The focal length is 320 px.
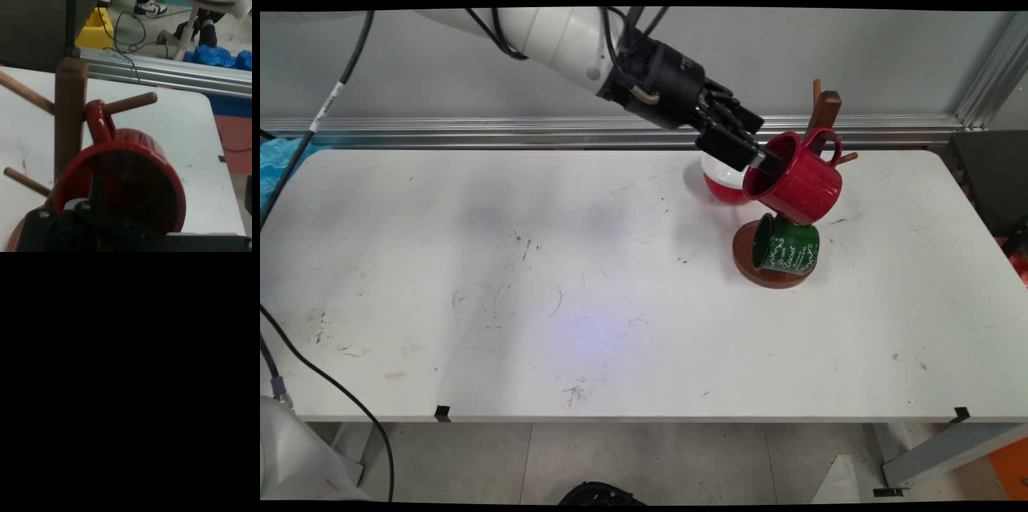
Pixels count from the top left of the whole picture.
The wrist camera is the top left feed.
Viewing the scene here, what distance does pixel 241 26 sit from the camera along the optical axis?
2621 mm

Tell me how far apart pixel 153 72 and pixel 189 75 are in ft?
0.345

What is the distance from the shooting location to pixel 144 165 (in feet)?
0.860

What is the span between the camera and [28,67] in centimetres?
76.3

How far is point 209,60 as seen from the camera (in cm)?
102.3

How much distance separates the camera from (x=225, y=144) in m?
1.254

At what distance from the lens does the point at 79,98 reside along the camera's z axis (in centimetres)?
23.2

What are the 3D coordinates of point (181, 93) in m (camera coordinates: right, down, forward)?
(0.134, -0.078, 0.769)

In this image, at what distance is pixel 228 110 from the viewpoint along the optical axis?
111.8 cm

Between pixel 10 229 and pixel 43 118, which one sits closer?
pixel 10 229

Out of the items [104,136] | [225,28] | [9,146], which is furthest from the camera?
[225,28]

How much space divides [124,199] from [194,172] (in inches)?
13.48

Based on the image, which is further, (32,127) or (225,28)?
(225,28)

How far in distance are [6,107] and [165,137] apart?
32.8 cm

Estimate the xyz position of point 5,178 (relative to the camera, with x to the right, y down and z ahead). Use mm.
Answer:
(-199, 86, 524)

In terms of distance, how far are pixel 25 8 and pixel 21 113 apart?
0.445m

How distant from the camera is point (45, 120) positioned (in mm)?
633
